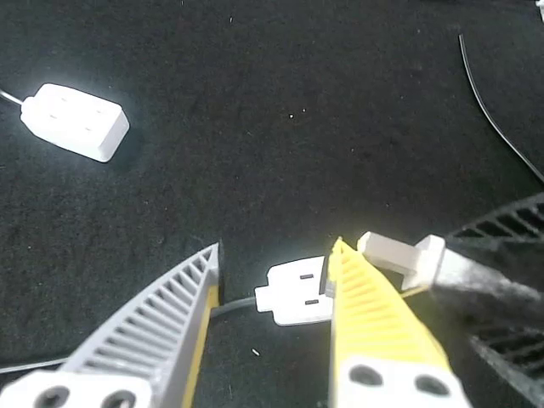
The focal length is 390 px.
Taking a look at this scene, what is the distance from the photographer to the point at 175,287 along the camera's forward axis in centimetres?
10.2

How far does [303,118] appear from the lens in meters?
0.237

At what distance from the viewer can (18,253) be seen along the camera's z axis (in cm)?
19.1

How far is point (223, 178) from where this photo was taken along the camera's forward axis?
21.7 centimetres

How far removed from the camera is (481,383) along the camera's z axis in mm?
179

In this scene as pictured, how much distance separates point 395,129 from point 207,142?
11.4 centimetres

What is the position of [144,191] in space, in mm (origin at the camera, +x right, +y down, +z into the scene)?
(-64, -4, 210)

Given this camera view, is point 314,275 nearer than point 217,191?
Yes

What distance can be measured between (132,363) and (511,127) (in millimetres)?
255

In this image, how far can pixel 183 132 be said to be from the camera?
0.746 ft

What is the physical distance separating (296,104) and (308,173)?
0.049 m

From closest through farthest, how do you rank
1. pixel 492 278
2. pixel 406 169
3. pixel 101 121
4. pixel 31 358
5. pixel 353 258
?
pixel 492 278 → pixel 353 258 → pixel 31 358 → pixel 101 121 → pixel 406 169

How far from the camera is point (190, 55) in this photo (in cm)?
25.3

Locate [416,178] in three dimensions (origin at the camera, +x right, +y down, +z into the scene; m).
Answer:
(0.088, -0.012, 0.223)

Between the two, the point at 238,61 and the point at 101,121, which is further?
the point at 238,61

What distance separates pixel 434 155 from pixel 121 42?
210mm

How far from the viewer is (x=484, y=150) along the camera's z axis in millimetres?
233
